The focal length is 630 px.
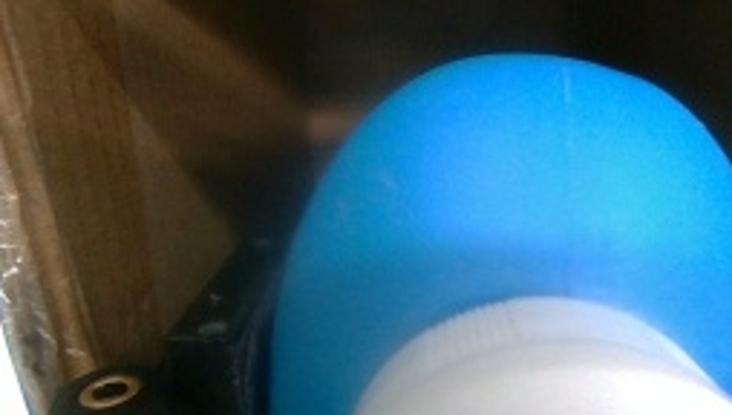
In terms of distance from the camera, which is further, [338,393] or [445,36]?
[445,36]

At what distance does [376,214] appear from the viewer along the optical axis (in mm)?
73

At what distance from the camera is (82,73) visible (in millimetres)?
80

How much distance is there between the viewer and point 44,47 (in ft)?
0.239

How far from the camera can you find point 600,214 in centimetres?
6.9

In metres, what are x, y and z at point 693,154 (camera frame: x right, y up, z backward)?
(0.040, 0.007, -0.073)

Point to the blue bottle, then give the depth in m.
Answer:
[528,211], 0.069 m

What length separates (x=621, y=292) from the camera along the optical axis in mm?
69

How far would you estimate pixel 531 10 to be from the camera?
204 mm

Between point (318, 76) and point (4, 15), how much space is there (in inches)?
5.99

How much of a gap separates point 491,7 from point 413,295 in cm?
15.8

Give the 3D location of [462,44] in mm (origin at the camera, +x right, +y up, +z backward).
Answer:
(33, 54, -209)

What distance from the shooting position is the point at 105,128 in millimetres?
83

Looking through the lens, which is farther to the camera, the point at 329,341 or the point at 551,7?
the point at 551,7

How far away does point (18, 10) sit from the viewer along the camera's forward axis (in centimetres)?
6.9

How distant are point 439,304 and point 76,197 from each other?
0.149 ft

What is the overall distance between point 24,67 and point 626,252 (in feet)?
0.224

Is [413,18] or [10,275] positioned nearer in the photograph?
[10,275]
